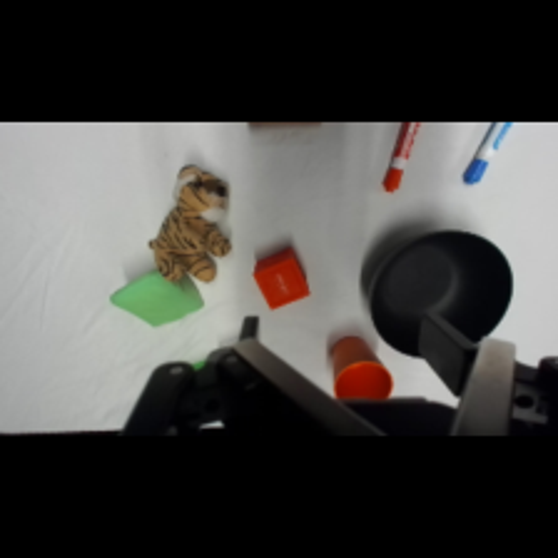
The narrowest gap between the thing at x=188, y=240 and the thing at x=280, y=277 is 0.039 metres.
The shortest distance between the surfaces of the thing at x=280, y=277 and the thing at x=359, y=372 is 0.103 metres.
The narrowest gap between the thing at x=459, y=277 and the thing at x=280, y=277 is 0.076 metres.
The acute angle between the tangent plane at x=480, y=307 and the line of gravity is 25 degrees.
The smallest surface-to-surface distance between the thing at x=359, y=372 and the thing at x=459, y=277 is 0.021 metres.
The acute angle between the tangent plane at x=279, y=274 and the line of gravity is 88 degrees.
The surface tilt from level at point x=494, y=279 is 66 degrees.
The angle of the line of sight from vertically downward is 19 degrees.
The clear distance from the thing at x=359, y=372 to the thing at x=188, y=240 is 0.201 metres.
